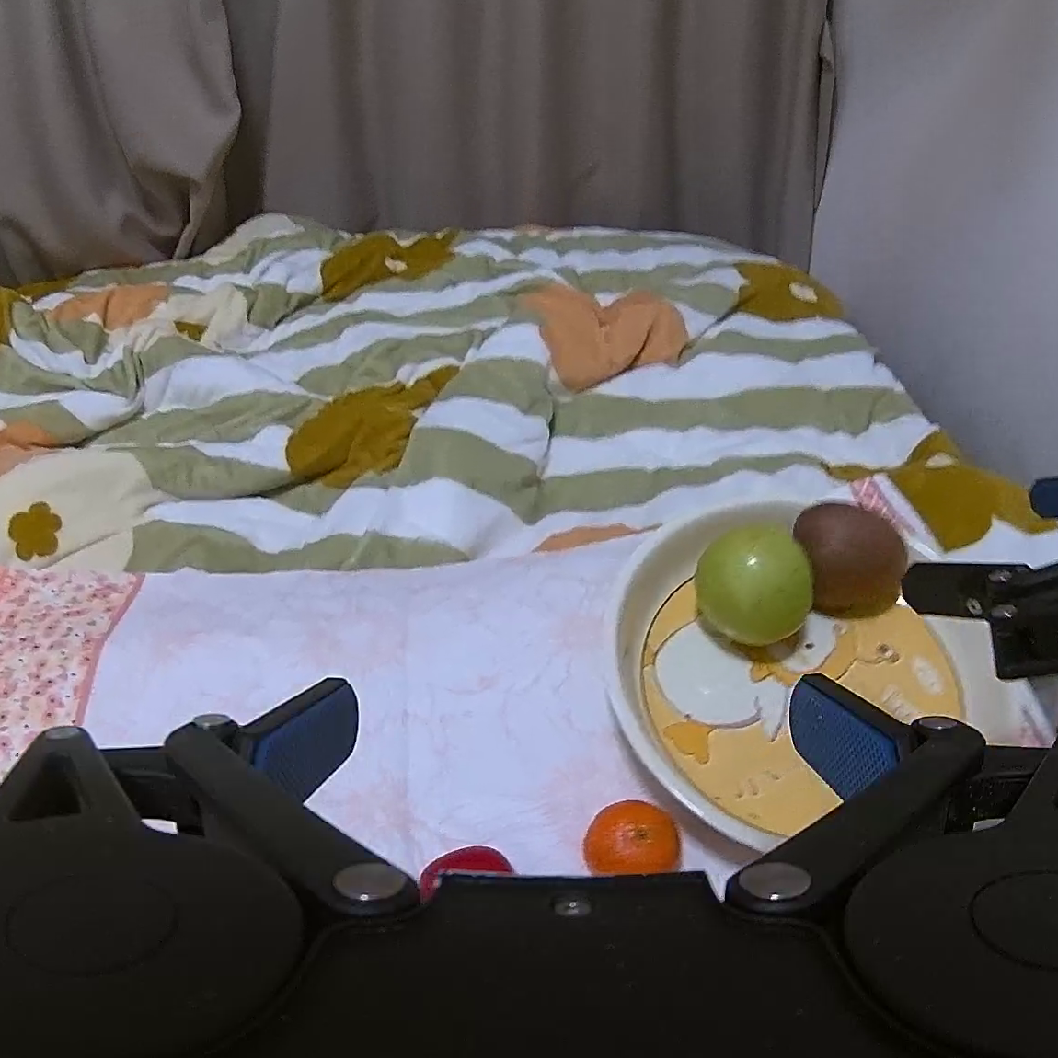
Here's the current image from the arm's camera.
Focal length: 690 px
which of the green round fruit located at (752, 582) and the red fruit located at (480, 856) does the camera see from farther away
The green round fruit sits farther back.

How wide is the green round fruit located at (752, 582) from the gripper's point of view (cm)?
Close to 5.4 cm.

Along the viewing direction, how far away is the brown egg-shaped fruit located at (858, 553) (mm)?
Roughly 315 mm.

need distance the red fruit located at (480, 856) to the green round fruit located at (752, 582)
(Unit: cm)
Around 16.0 cm.

